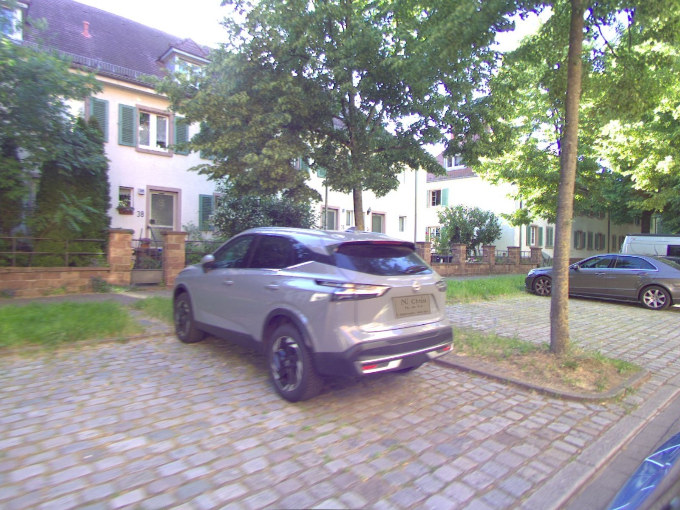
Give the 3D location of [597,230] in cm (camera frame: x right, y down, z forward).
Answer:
(2261, -210, 3832)

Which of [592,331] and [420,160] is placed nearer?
[592,331]

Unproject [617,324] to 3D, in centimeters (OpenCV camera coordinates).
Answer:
(552, 132, 871)

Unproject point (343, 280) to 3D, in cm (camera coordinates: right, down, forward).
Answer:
(3, 22, 373)

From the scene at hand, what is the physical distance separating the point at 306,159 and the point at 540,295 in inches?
337

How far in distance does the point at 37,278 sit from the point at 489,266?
2025 cm

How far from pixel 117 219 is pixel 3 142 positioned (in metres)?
5.46

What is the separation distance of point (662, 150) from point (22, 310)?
16.6m

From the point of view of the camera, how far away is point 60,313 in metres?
6.38

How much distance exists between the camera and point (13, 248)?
9845 mm

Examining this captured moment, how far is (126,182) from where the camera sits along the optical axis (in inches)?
561

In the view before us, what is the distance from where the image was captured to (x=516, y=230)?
28.4 meters

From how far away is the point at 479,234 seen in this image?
89.4ft

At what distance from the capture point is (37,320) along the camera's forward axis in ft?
19.5

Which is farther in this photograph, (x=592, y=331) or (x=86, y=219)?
(x=86, y=219)

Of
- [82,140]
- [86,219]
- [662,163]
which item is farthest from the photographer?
[662,163]

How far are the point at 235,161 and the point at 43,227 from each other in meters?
4.78

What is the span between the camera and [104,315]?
6.46 metres

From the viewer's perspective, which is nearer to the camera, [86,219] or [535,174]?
[86,219]

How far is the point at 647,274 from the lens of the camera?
1202cm

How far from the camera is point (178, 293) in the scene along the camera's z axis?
6.26 m

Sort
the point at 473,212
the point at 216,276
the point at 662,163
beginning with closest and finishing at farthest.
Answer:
the point at 216,276 → the point at 662,163 → the point at 473,212

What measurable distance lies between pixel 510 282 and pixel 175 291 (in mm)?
12696
